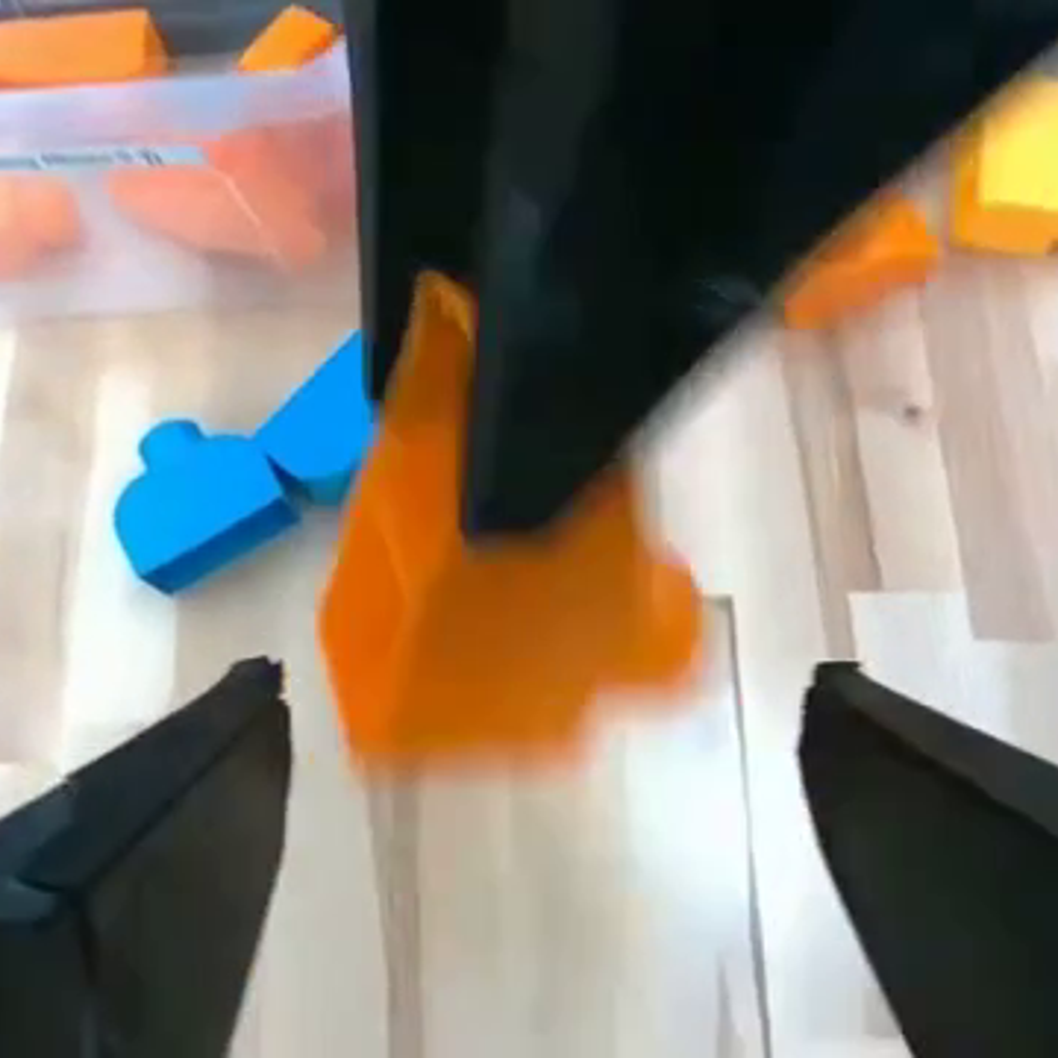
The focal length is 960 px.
Input: what's the camera-frame offset from the orange block seen at (477, 633) to the small blue block seen at (204, 509) (left/right, up/down, forward/back)?
A. right 10.0 cm; up 2.1 cm; forward 25.8 cm
B. left 10.0 cm; up 2.1 cm; forward 25.8 cm
C. right 10.0 cm; down 2.1 cm; forward 25.8 cm
D. left 10.0 cm; down 2.1 cm; forward 25.8 cm
Output: B.
Input: Does the small blue block seen at (204, 509) span less than 12 cm in width?
A. No
B. Yes
Output: B.
